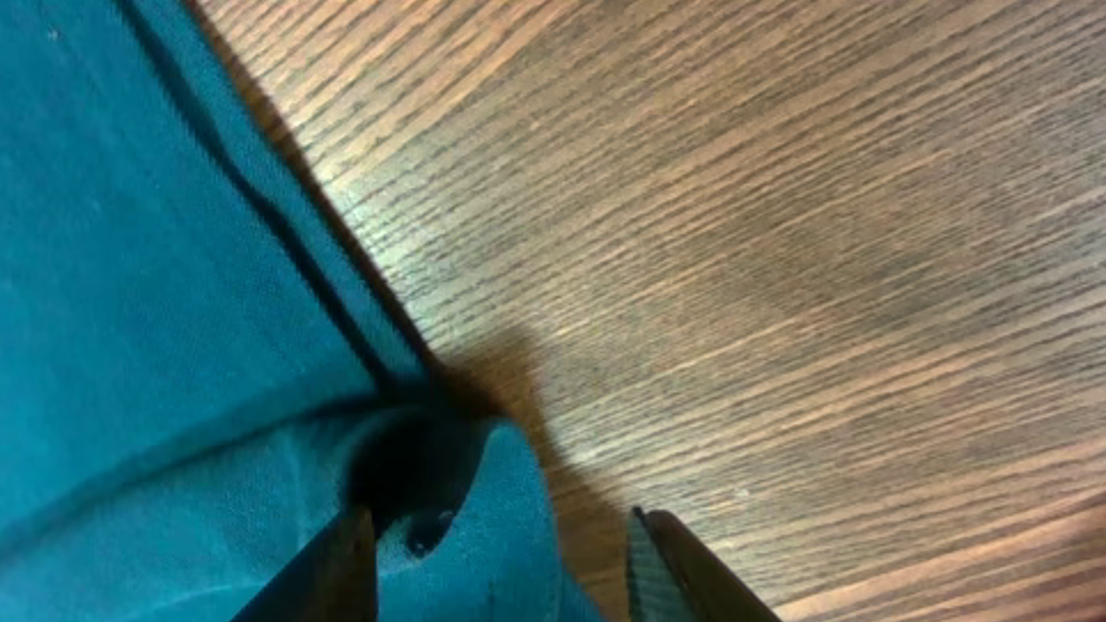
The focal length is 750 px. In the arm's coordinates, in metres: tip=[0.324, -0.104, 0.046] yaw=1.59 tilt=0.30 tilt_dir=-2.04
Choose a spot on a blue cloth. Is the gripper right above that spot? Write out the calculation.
Blue cloth: pixel (108, 366)
Spot straight below the gripper: (596, 362)
Gap right in the picture ~ -0.123 m
Gap up in the picture ~ -0.018 m
Picture right, in the arm's axes = (cos(yaw), sin(yaw)) = (cos(1.59), sin(1.59)) = (-0.019, 1.000)
Picture up, in the arm's axes = (-sin(yaw), cos(yaw)) = (-1.000, -0.019)
Move = gap right * picture right + gap up * picture up = -0.123 * (-0.019, 1.000) + (-0.018) * (-1.000, -0.019) = (0.020, -0.123) m
New position = tip + move = (0.324, -0.104) + (0.020, -0.123) = (0.344, -0.227) m
Length of the move = sqrt(0.020**2 + (-0.123)**2) = 0.125 m
Lined up (within 0.02 m)? 0.125 >= 0.02, so no
